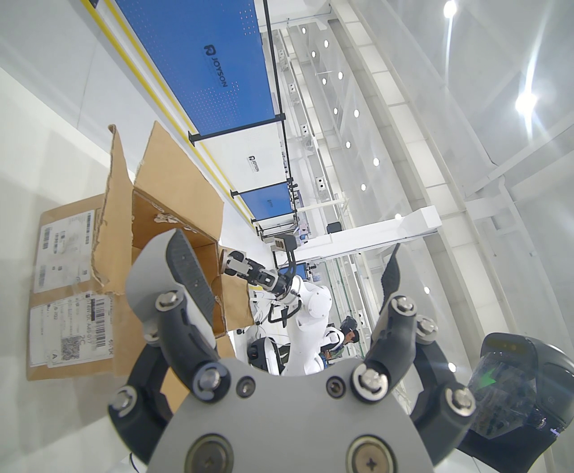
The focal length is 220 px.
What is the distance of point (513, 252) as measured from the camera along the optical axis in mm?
3909

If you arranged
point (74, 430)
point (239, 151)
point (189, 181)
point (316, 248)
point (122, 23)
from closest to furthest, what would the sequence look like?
point (74, 430) < point (189, 181) < point (122, 23) < point (239, 151) < point (316, 248)

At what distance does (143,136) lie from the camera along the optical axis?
1601 millimetres

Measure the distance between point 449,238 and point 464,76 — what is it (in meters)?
3.202

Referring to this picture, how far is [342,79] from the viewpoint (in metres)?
6.709

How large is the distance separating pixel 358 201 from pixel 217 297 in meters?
7.238

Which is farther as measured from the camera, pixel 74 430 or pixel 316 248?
pixel 316 248

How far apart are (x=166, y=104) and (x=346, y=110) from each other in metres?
6.284

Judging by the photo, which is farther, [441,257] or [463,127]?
[441,257]

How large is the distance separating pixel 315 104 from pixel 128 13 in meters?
7.104

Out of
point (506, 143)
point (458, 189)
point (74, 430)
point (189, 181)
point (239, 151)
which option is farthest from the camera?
point (458, 189)

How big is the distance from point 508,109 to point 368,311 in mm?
5875

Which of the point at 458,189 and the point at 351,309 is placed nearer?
the point at 458,189

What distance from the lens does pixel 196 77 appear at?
1902 mm

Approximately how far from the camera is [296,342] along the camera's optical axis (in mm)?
548

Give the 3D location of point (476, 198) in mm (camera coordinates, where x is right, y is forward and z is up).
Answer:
(3879, 4371, 798)

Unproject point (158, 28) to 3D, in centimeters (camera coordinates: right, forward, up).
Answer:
(-103.5, 151.0, 159.6)

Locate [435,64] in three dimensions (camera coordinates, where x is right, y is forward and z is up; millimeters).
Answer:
(3015, 4258, 3669)

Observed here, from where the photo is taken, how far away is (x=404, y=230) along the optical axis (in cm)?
526.1

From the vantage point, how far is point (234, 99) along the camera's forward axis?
2158 mm

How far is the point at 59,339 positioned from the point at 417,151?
6.005 metres

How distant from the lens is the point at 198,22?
1.519m

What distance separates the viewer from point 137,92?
1.601m
